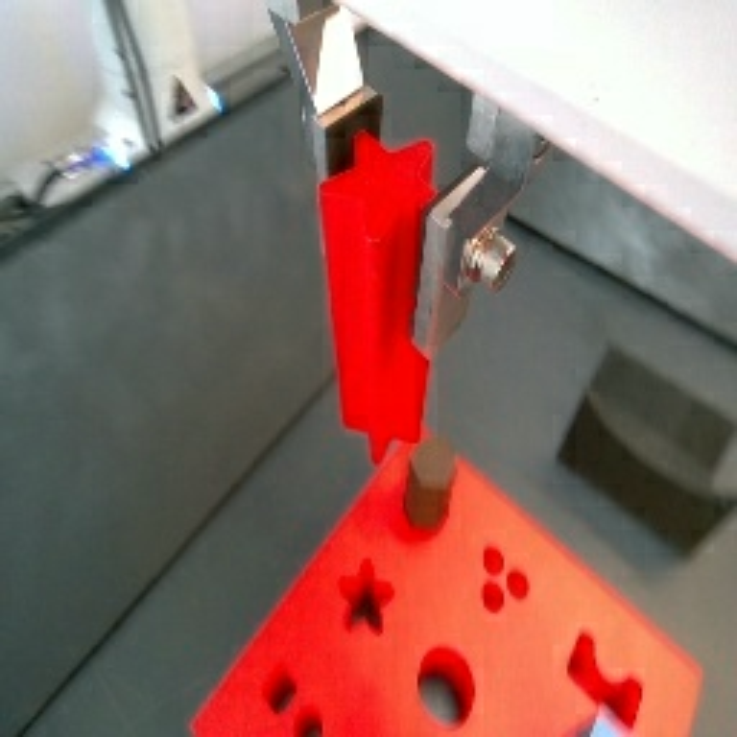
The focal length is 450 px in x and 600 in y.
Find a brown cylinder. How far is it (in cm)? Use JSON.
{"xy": [427, 490], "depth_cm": 30.1}
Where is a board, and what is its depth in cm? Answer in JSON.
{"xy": [289, 669], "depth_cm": 28.9}
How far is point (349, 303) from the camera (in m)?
0.140
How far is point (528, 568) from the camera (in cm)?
32.1
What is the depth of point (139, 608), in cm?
35.7
